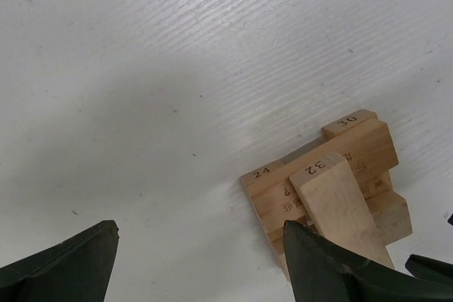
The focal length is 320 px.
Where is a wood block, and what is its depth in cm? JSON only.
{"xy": [388, 207], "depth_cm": 17.0}
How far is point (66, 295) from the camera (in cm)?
10.0
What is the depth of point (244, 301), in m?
0.220
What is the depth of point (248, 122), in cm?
17.2
